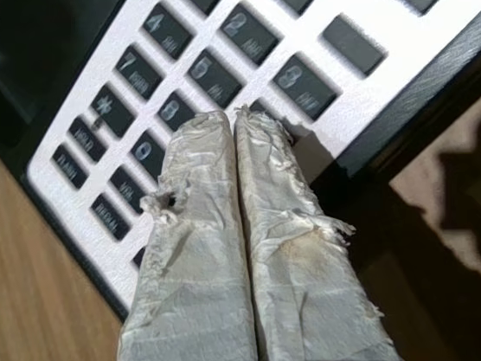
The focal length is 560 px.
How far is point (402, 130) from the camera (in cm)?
12.4
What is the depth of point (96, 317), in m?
0.221
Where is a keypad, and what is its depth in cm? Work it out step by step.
Location: (213, 77)
Opposite edges: (196, 60), (233, 98)
Apparent size = sqrt((233 - 196)^2 + (98 - 60)^2) = 53 px
Physical size: about 1.5 cm
Depth = focal length * physical size / apparent size = 560 * 1.5 / 53 = 15.8 cm
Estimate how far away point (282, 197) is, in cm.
9.4
